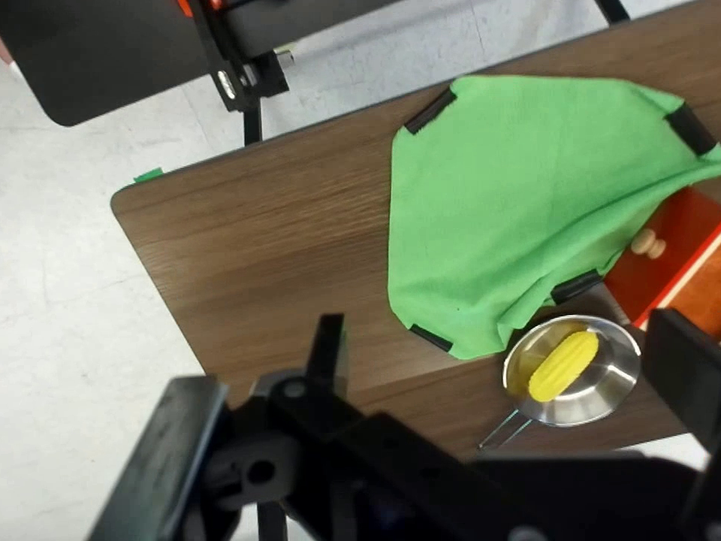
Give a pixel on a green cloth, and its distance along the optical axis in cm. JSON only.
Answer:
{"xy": [510, 188], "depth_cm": 49.7}

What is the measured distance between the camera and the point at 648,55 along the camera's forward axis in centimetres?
44.9

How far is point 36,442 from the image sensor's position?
1.563m

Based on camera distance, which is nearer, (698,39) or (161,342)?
(698,39)

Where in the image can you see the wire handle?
(506, 429)

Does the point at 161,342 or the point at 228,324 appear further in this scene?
the point at 161,342

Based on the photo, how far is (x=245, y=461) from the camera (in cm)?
11.3

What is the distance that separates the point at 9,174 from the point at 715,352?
141.7 cm

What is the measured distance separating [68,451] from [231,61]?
58.81 inches

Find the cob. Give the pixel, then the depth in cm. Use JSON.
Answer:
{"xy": [563, 367], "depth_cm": 54.6}

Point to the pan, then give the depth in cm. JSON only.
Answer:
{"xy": [618, 382], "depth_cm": 56.4}

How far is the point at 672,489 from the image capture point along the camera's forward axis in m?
0.085

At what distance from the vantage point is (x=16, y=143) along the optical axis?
4.005 ft

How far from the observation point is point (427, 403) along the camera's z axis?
60.6 cm

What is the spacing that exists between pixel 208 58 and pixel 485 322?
0.338 meters

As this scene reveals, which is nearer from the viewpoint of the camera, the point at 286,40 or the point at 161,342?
the point at 286,40

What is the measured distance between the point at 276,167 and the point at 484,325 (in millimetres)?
251

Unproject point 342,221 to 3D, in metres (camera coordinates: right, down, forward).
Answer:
(-0.017, -0.046, 0.520)

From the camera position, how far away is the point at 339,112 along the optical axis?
1186mm

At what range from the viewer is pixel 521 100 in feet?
1.544

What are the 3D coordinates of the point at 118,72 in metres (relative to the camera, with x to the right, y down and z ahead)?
(-0.190, -0.156, 0.454)

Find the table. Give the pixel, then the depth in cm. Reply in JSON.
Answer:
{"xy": [262, 249], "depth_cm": 53.8}
